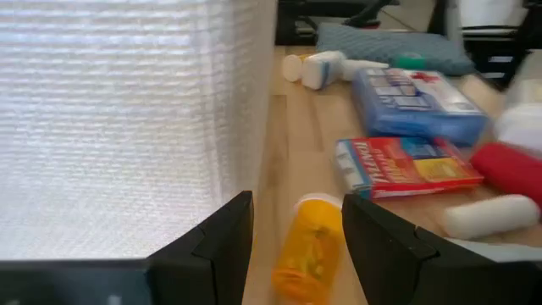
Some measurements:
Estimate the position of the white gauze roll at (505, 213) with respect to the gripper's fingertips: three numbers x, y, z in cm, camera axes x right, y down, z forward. 20.5, 3.5, 14.2
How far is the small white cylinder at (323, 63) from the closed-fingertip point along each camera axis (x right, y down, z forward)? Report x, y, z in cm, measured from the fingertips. 8.1, -18.6, 39.1
